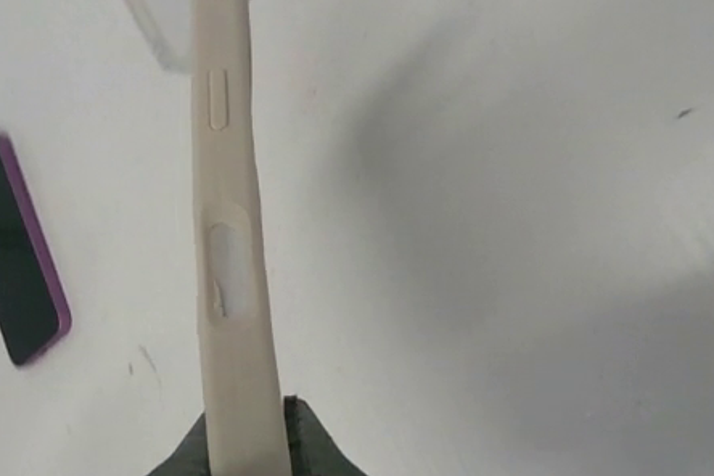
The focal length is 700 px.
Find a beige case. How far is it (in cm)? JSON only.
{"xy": [243, 409], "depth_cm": 10.4}
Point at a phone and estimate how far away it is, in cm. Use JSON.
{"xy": [12, 253], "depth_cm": 44.4}
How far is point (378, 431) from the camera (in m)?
0.288
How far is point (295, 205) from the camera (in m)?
0.304
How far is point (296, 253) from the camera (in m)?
0.306
